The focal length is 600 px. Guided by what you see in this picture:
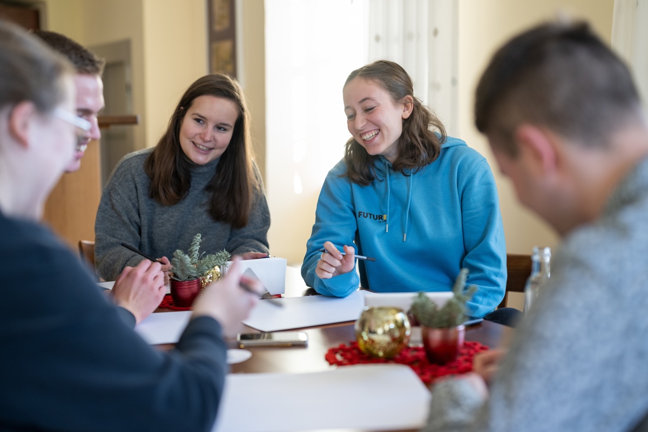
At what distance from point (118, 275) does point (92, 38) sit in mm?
4374

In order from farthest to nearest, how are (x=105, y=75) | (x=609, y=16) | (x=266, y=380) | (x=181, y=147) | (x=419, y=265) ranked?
1. (x=105, y=75)
2. (x=609, y=16)
3. (x=181, y=147)
4. (x=419, y=265)
5. (x=266, y=380)

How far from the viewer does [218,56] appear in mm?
4395

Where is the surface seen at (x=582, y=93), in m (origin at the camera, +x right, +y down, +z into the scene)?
(0.29, -0.14, 0.66)

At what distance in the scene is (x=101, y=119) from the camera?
3168 millimetres

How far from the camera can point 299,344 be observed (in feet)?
3.89

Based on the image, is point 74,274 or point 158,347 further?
point 158,347

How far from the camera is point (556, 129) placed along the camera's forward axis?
672 millimetres

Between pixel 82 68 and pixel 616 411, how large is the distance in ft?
4.17

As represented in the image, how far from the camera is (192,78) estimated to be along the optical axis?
4.80 meters

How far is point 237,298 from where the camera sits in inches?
34.5

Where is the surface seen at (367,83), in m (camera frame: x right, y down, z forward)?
(0.14, -0.42, 1.91)

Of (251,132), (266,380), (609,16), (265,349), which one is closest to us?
(266,380)

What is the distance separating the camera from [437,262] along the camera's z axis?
5.98 ft

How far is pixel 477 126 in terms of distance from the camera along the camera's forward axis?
80 cm

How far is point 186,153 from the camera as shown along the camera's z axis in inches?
87.0

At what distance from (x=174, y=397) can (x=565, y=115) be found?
549 millimetres

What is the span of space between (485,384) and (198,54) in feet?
14.0

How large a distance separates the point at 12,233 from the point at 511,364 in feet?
1.77

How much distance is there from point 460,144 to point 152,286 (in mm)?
1119

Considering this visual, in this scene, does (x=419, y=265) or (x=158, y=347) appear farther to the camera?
(x=419, y=265)

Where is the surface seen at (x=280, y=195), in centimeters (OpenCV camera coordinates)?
(-30, -14, 409)

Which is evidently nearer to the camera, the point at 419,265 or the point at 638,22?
the point at 419,265
